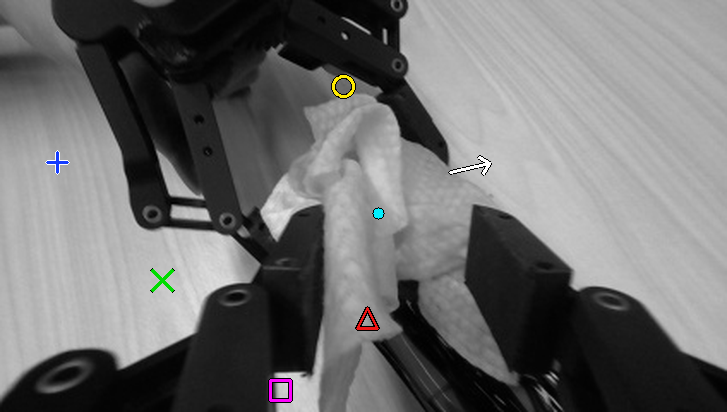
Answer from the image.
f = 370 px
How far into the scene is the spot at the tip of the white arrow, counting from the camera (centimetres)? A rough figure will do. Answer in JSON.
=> {"value_cm": 18}
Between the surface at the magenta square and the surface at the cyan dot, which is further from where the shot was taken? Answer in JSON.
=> {"value": "surface at the magenta square"}
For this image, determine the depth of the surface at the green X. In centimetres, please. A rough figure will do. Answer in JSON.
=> {"value_cm": 16}
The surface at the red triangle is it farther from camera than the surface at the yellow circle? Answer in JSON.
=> {"value": false}
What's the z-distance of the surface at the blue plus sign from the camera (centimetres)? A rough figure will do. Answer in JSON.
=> {"value_cm": 19}
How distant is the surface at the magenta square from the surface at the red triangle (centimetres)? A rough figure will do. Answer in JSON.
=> {"value_cm": 9}
